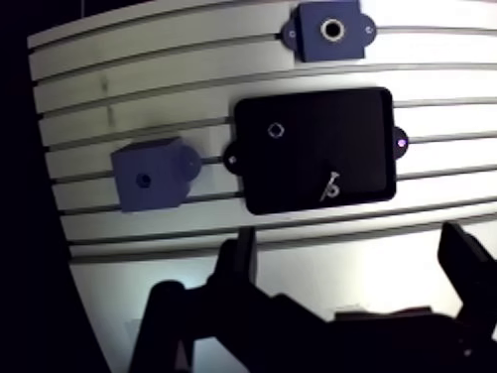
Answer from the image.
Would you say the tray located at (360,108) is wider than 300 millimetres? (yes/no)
no
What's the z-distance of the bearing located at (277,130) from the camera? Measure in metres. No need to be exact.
0.47 metres
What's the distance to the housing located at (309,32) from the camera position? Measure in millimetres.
428 millimetres
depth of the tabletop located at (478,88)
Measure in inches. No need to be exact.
19 inches
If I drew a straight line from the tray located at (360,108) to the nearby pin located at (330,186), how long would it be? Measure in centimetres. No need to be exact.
11 centimetres
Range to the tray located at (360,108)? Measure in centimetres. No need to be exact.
47 centimetres
